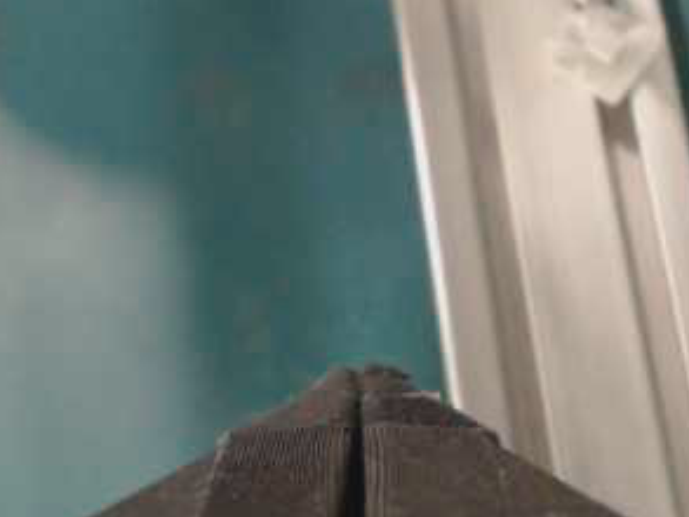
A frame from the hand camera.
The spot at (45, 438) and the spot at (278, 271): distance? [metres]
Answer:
0.065
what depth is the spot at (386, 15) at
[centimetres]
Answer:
38.5
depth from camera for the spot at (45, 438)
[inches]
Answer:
13.6
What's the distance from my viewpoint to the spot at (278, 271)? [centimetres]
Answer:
35.8
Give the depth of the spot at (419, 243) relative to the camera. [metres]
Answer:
0.357
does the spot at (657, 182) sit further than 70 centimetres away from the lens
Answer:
No.
